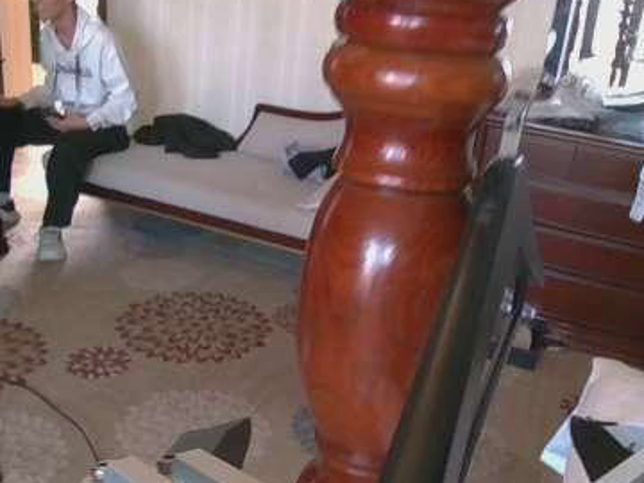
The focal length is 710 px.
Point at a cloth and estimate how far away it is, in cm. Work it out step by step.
Location: (88, 81)
Edges: (75, 110), (102, 24)
Size in pixels = sqrt((102 - 75)^2 + (110 - 24)^2) = 90 px
True size: about 40.5 cm
Distance from the camera = focal length * true size / size in pixels = 710 * 40.5 / 90 = 319.5 cm
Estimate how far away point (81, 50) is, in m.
3.12
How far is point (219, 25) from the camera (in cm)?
360.5
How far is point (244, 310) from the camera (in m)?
2.90
